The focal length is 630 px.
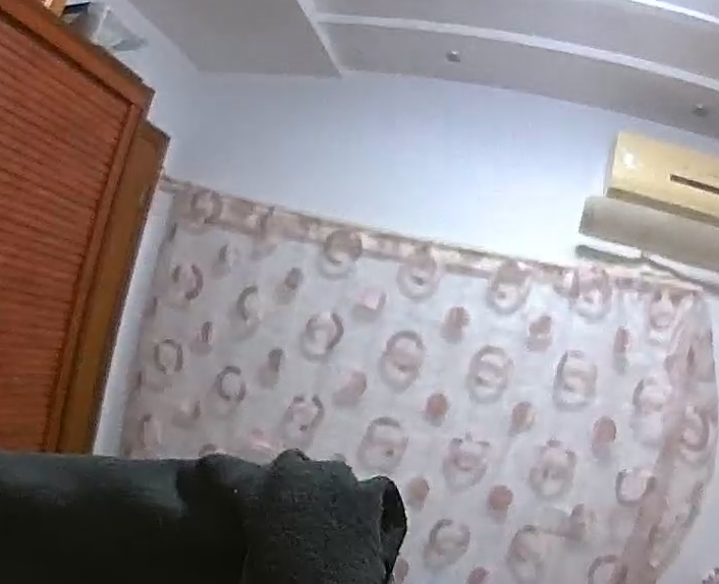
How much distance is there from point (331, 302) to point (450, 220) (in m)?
0.55

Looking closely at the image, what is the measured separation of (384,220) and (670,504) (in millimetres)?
1494

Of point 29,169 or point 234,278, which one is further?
point 234,278

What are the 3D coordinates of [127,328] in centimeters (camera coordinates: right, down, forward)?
(-97.8, 13.7, 253.7)

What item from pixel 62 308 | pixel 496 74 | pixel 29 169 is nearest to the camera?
pixel 29 169

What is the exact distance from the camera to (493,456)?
215.7cm

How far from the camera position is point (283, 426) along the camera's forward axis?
2.34 metres

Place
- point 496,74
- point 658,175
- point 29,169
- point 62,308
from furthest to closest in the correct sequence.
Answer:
point 496,74, point 658,175, point 62,308, point 29,169

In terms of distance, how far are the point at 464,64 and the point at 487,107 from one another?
0.20m

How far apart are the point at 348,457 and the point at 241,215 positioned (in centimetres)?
105.8

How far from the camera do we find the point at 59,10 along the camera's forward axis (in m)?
1.36

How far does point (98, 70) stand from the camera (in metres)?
1.42

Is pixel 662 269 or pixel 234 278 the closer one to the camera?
pixel 662 269

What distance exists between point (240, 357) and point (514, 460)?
1.11m

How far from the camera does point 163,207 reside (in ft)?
8.58

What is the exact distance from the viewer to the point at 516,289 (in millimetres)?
2237

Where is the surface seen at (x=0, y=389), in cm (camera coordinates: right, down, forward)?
(-84.3, 20.7, 129.5)

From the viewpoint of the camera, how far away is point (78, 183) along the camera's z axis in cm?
145.8

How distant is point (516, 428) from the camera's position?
2152 millimetres

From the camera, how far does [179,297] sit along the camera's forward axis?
2.52 meters

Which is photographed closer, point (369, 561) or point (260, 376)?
point (369, 561)

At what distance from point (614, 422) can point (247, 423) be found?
1.38m

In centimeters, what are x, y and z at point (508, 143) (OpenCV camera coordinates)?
(57.6, -58.1, 234.4)
